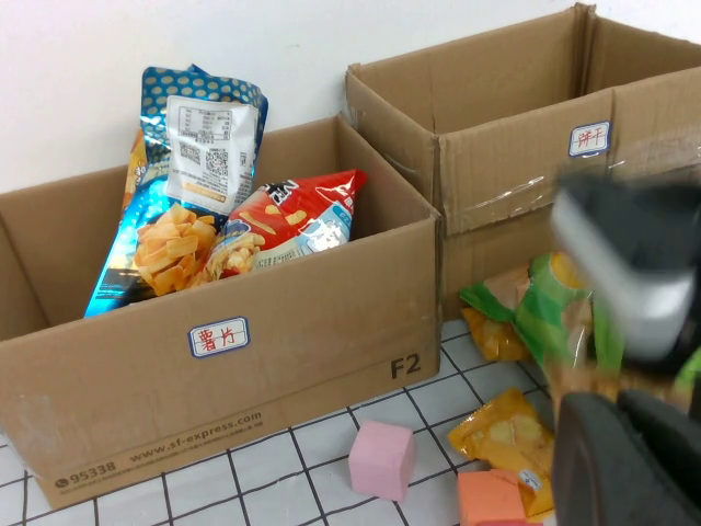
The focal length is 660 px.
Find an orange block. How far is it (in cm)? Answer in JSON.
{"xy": [487, 493], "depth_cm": 40.8}
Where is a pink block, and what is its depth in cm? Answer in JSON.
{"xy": [380, 460], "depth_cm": 44.1}
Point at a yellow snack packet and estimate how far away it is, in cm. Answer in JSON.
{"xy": [505, 435], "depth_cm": 45.2}
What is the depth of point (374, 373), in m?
0.510
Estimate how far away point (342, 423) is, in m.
0.512
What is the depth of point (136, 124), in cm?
58.3
